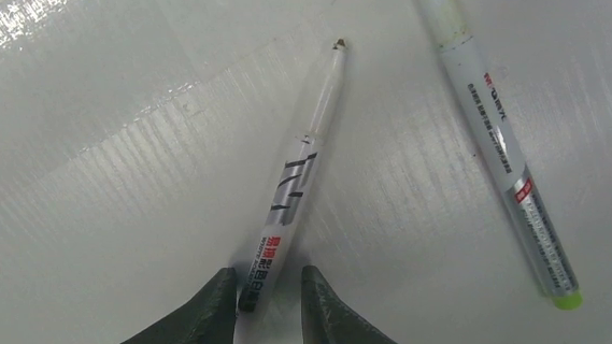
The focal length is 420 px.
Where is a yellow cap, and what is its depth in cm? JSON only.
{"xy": [569, 302], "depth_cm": 14.3}
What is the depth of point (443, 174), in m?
0.136
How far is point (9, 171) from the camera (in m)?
0.138
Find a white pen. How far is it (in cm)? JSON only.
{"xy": [315, 109], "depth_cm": 12.9}
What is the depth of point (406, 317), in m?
0.154
